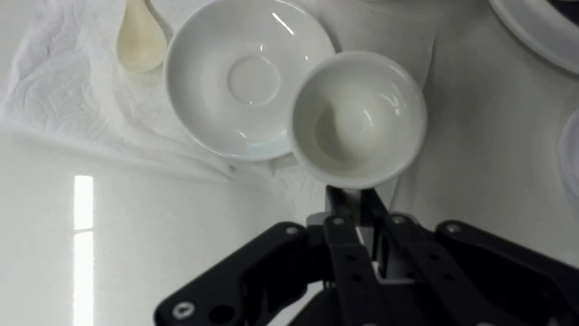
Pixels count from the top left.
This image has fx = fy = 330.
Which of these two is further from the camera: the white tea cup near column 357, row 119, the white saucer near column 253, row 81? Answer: The white saucer
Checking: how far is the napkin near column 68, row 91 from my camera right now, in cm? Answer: 23.6 cm
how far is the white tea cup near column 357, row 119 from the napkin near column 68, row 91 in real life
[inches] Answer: 8.0 in
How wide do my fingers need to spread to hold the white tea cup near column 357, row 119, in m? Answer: 0.064 m
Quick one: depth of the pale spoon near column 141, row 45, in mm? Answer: 237 mm
